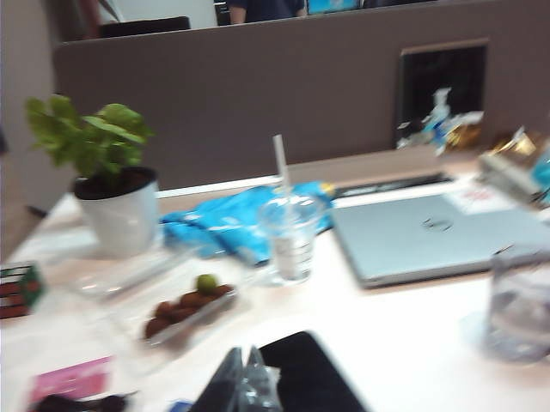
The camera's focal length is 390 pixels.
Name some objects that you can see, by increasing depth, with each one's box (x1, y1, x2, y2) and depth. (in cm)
clear plastic cup: [486, 245, 550, 361], 40.0 cm
black smartphone: [260, 331, 367, 412], 40.6 cm
pink packet: [30, 356, 112, 403], 44.7 cm
plastic tray of fruit: [99, 256, 248, 372], 48.0 cm
clear plastic cup: [259, 196, 324, 284], 51.2 cm
rubik's cube: [0, 262, 45, 318], 54.8 cm
potted green plant: [26, 94, 158, 257], 61.1 cm
silver laptop: [331, 195, 550, 288], 61.6 cm
blue plastic bag: [162, 181, 332, 265], 67.6 cm
gold foil wrapper: [492, 130, 549, 168], 80.9 cm
hand sanitizer bottle: [424, 88, 451, 154], 91.1 cm
gold foil wrapper: [445, 124, 481, 151], 93.9 cm

